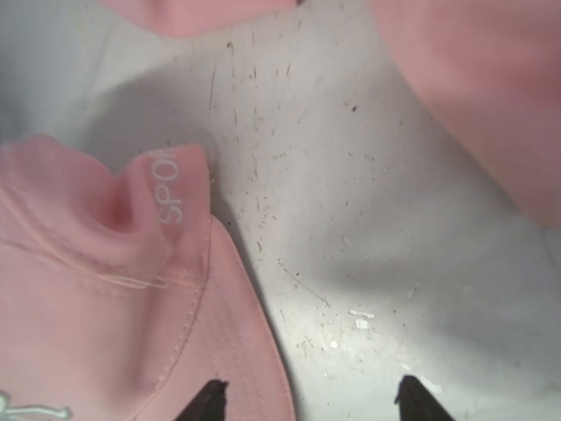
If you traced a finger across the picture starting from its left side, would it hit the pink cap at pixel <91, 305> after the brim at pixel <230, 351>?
no
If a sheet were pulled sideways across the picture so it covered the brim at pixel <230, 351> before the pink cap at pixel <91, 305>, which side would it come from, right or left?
right
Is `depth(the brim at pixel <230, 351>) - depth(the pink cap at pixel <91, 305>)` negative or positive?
positive
